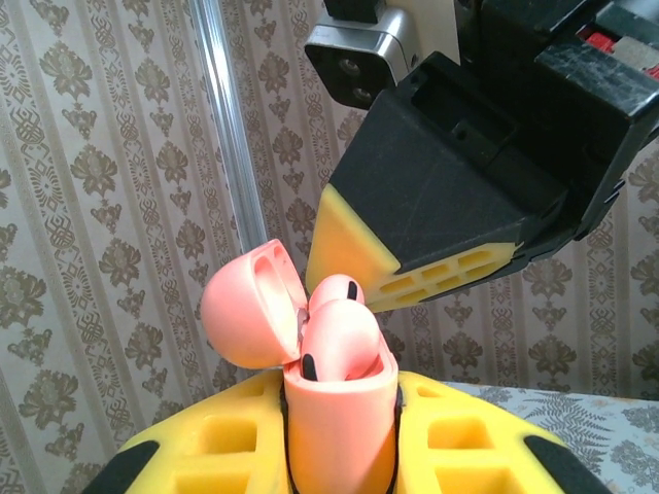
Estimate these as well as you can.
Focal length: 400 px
Could you estimate how far the open pink charging case at (335, 422) is from the camera? Use a full sentence. The camera is separated from the open pink charging case at (335, 422) by 0.064 meters.
Could you estimate how far pixel (380, 455) is from the camera? Use a full sentence. The camera is separated from pixel (380, 455) by 0.062 meters.
Could you estimate how far pixel (34, 188) is from the camera? Use a full sentence. The camera is separated from pixel (34, 188) by 0.495 meters.
Could you estimate how far pixel (299, 186) is from the camera? Use a full sentence. The camera is separated from pixel (299, 186) by 0.775 meters.
Could you estimate how far pixel (82, 315) is from the camera? Use a full sentence. The camera is separated from pixel (82, 315) by 0.538 meters.
